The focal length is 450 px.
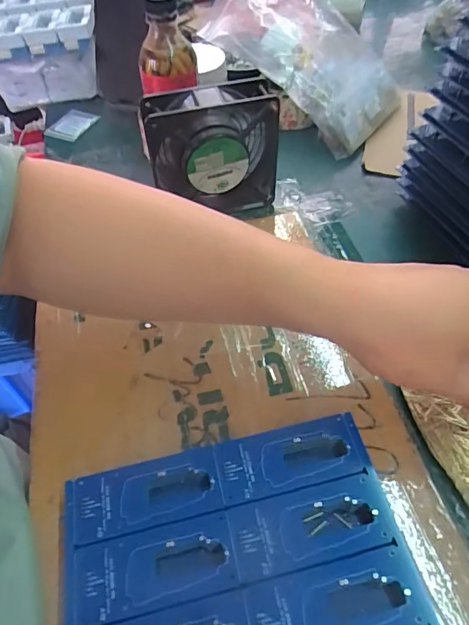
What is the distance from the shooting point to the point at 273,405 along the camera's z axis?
1.103 ft

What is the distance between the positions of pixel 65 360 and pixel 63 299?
0.087 m

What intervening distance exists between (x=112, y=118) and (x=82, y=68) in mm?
76

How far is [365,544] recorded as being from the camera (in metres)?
0.262

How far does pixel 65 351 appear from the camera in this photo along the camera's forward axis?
1.233 ft

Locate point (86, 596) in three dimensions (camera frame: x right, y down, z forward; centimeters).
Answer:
(-8.2, 15.6, 25.4)

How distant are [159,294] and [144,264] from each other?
2.2 cm

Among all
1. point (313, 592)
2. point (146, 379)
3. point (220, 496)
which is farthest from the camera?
point (146, 379)

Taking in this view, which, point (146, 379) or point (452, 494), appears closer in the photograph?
point (452, 494)

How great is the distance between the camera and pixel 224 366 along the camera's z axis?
36.0cm

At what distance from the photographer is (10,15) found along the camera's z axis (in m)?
0.575

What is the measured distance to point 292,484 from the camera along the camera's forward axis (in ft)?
0.932

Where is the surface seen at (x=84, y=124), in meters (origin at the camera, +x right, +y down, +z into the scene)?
(-0.203, -0.254, 0.597)

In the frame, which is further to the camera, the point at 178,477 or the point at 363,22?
the point at 363,22

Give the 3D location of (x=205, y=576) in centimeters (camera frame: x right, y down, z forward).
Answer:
(-1.6, 14.7, 25.7)

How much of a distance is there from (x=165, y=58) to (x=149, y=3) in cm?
4.8

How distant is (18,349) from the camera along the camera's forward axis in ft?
2.301

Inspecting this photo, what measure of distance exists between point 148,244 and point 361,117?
36.7 cm

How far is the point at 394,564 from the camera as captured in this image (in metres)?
0.256

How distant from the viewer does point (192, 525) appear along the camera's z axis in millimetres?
273

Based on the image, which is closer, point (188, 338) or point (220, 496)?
point (220, 496)

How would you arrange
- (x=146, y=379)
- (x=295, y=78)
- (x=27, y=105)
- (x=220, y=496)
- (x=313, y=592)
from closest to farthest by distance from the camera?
(x=313, y=592)
(x=220, y=496)
(x=146, y=379)
(x=295, y=78)
(x=27, y=105)

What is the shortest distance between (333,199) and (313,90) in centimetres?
13.0
